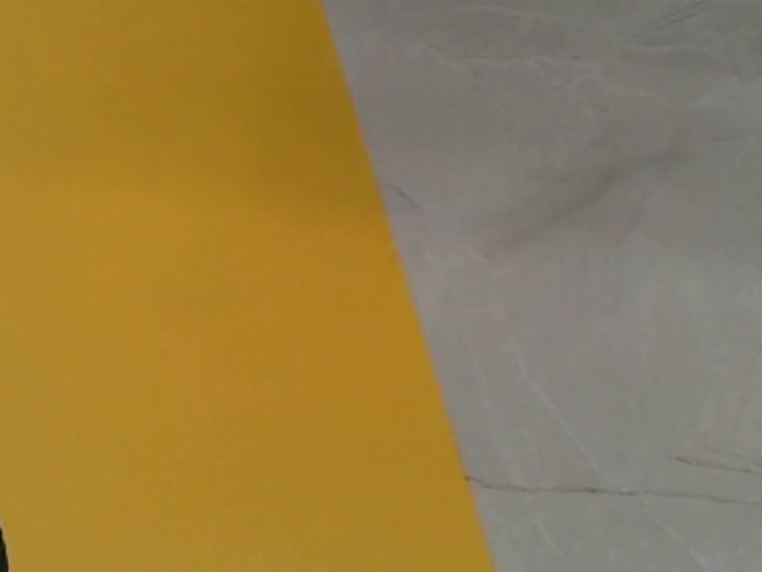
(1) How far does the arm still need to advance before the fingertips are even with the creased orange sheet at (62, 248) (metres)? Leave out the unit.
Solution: 0.085
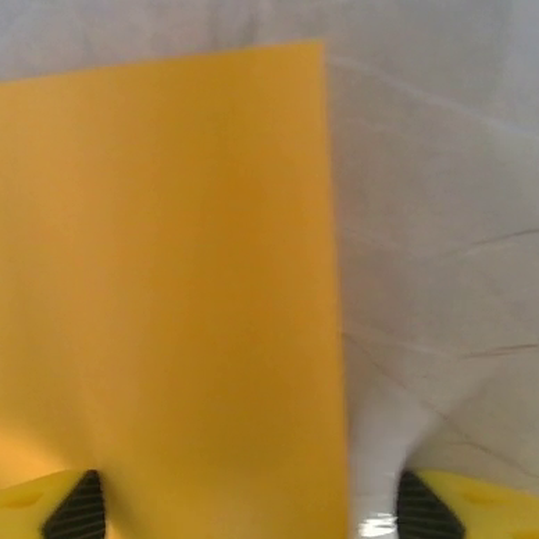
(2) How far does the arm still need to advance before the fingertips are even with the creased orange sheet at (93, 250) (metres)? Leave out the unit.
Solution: 0.010
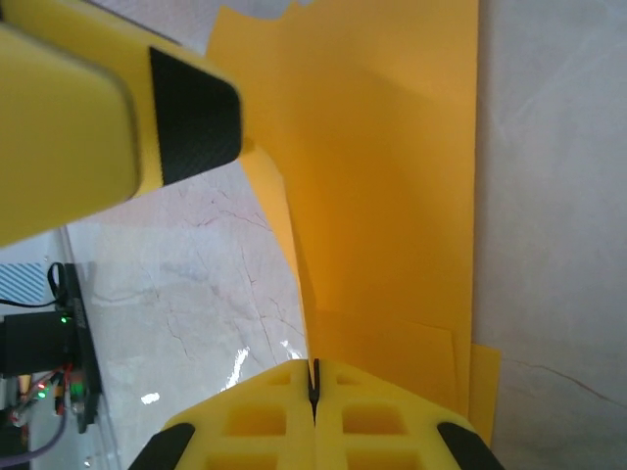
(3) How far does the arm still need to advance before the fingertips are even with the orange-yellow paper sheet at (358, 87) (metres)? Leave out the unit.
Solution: 0.043
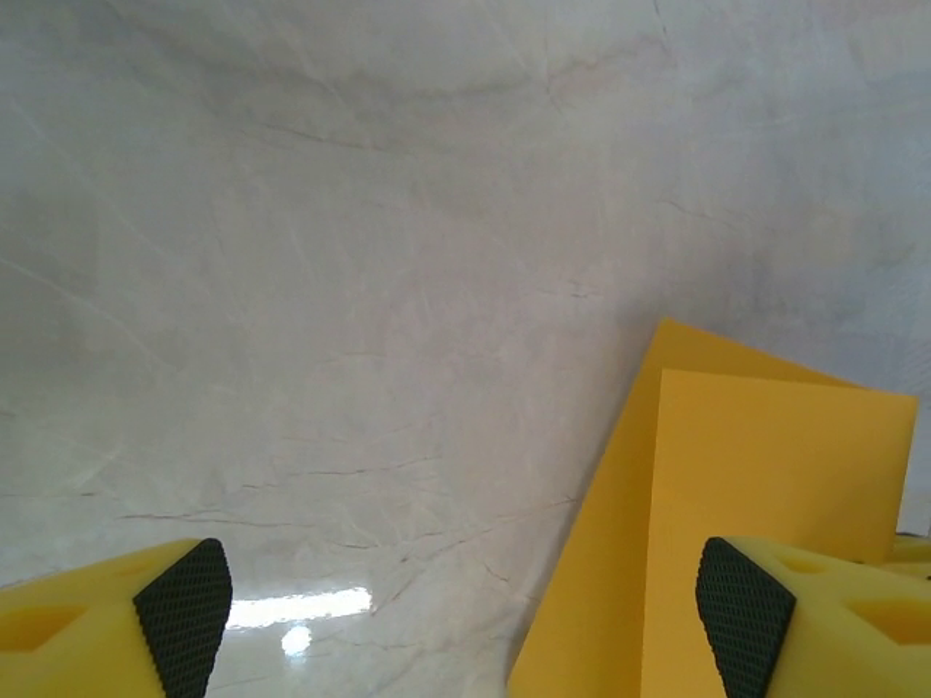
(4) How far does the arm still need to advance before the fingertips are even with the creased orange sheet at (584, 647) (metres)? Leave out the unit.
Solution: 0.066
